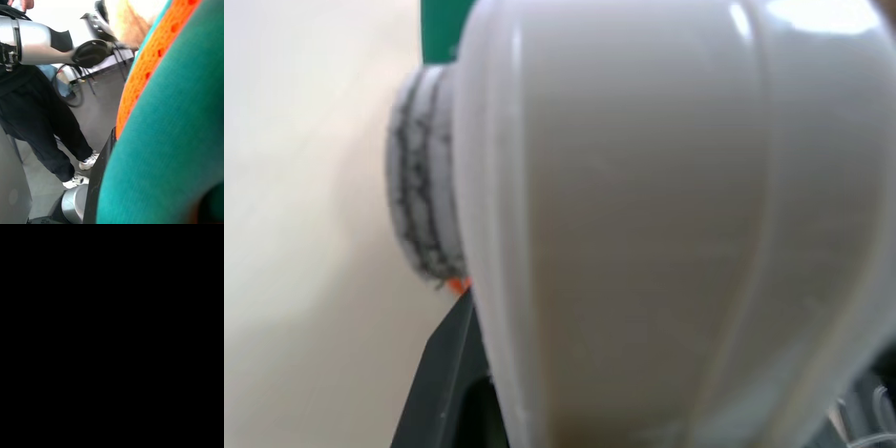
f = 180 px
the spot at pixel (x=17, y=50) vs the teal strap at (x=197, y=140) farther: spot at pixel (x=17, y=50)
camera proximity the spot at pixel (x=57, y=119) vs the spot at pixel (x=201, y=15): spot at pixel (x=201, y=15)
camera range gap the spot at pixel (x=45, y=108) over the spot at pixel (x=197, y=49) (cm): 84.9
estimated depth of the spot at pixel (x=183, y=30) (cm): 4.8
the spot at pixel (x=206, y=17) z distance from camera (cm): 4.6
